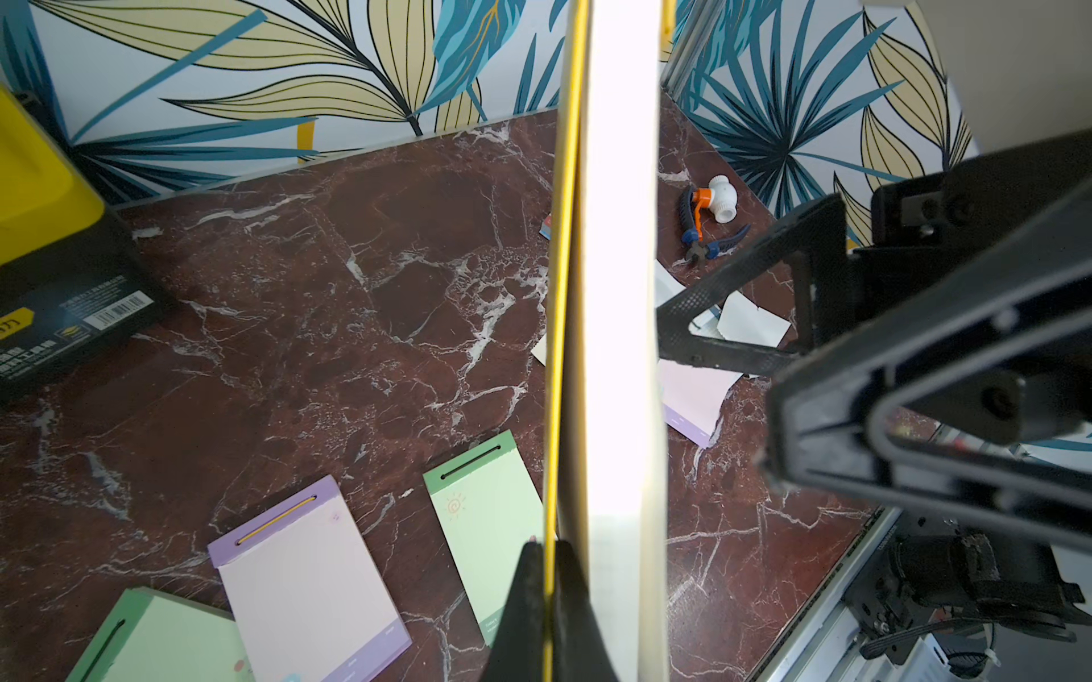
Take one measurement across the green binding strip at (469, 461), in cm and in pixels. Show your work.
Physical size: about 9.0 cm
Edge pixels: (426, 485), (513, 439)
Size in pixels = sqrt((513 - 426)^2 + (485 - 439)^2) = 98 px
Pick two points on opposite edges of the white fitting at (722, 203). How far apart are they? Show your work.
Physical size: about 7.5 cm
Edge pixels: (722, 175), (723, 222)
Size in pixels = sqrt((723 - 722)^2 + (222 - 175)^2) = 47 px
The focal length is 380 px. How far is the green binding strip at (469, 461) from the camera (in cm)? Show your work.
Distance from the camera = focal length * physical size / size in pixels = 380 * 9.0 / 98 = 34.9 cm
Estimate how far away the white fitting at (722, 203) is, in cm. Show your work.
Distance from the camera = focal length * physical size / size in pixels = 380 * 7.5 / 47 = 60.6 cm
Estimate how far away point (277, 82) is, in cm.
42.4
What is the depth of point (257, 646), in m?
0.27
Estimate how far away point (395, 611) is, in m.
0.30
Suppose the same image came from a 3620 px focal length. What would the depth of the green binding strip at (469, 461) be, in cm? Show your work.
Distance from the camera = focal length * physical size / size in pixels = 3620 * 9.0 / 98 = 332.4 cm
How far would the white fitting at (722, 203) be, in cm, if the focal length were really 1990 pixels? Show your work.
Distance from the camera = focal length * physical size / size in pixels = 1990 * 7.5 / 47 = 317.6 cm
